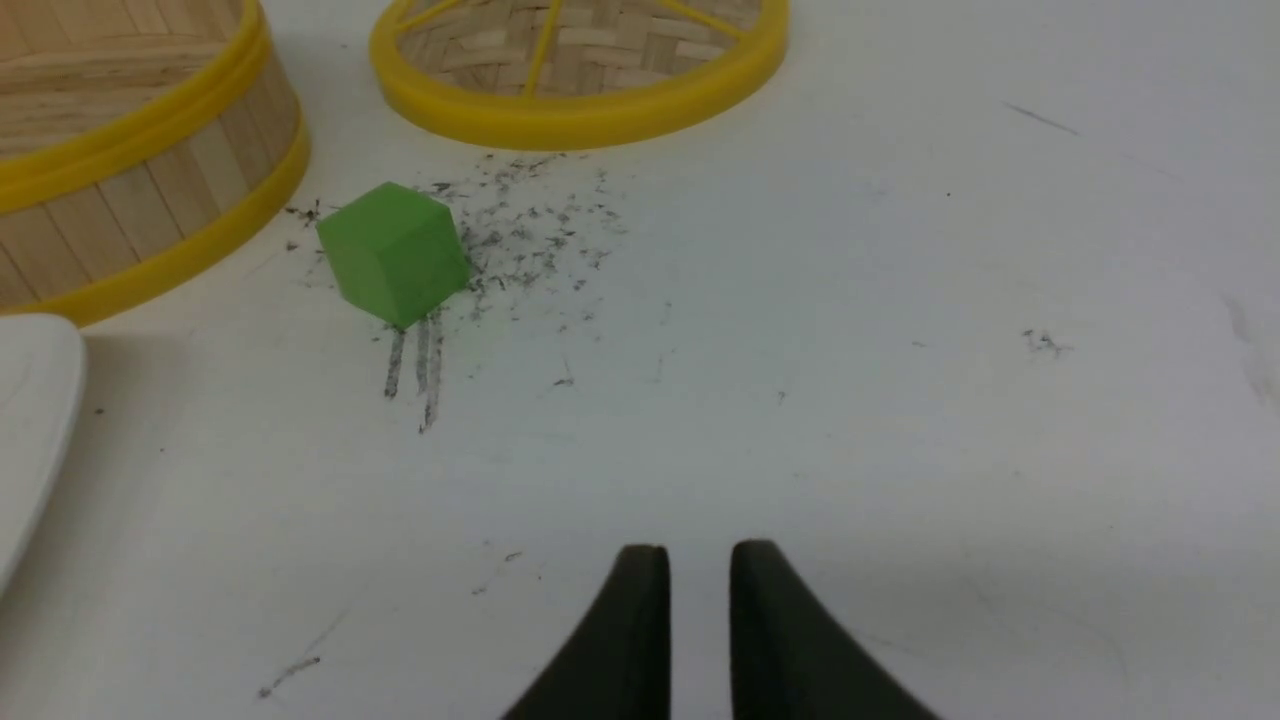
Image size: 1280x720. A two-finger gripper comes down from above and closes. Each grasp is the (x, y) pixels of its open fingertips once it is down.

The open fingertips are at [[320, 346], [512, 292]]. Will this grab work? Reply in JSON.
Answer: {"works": false, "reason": "slips"}

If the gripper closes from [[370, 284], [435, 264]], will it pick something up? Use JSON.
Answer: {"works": false, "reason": "too_narrow"}

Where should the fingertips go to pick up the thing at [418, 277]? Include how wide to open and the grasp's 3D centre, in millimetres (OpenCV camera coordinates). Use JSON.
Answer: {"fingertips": [[310, 300], [491, 248]], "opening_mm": 67, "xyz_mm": [-94, -38, 335]}

